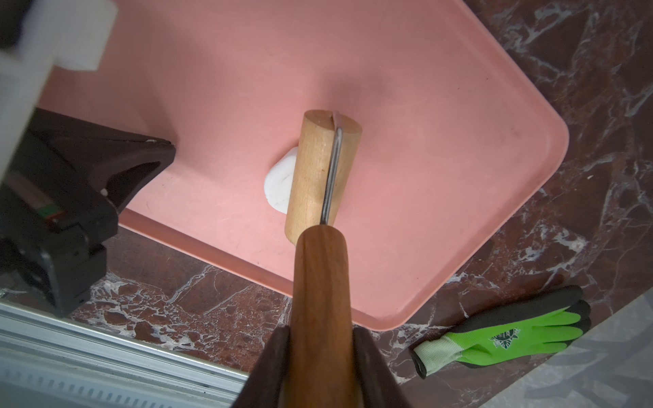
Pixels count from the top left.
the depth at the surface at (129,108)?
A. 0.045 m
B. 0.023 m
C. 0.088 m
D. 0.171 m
D. 0.171 m
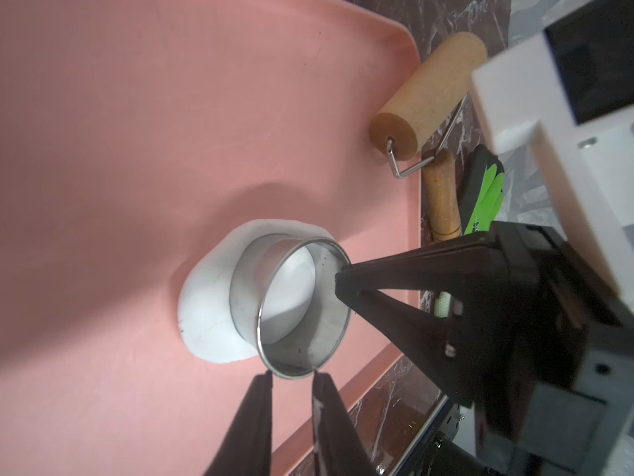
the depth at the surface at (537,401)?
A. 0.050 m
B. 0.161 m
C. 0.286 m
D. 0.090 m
D. 0.090 m
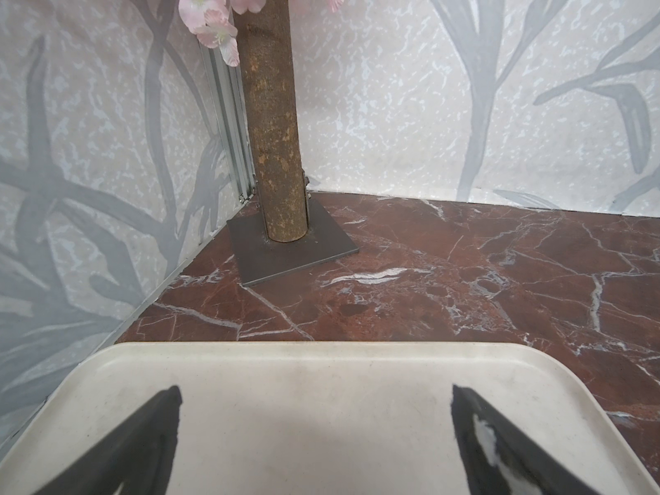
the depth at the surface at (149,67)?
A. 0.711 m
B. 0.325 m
B. 0.325 m
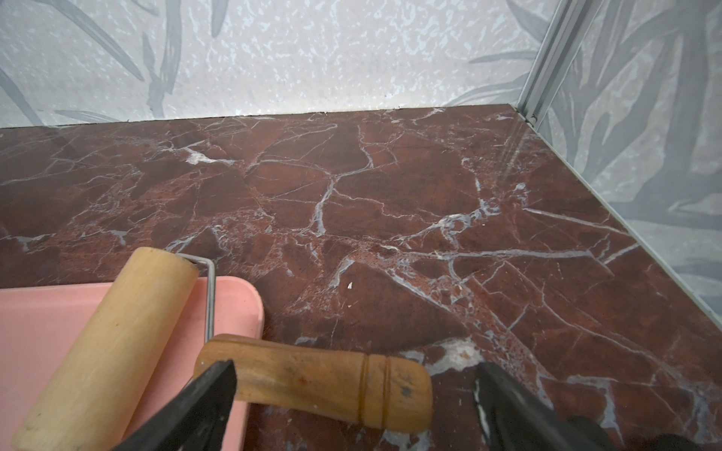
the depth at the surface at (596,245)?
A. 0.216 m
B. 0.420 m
A. 0.216 m
